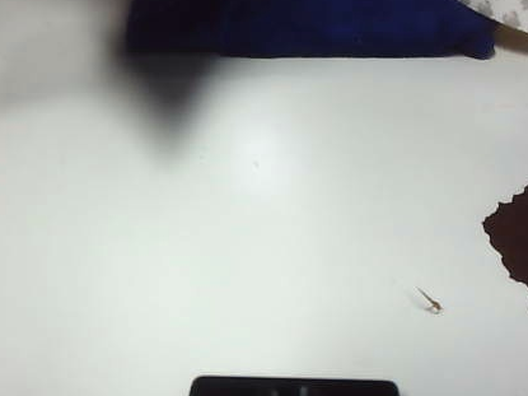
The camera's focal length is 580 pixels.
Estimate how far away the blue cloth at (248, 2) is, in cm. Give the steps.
Physical size ≈ 20.0 cm
Edge pixels: (134, 2), (461, 4)
Size in pixels = √((461 − 134)² + (4 − 2)²) = 327 px
Distance from the camera = focal length × physical size ÷ size in pixels = 580 × 20.0 ÷ 327 = 35.5 cm
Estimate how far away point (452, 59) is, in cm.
31.4
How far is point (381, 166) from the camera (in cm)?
23.4
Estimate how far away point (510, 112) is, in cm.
26.8
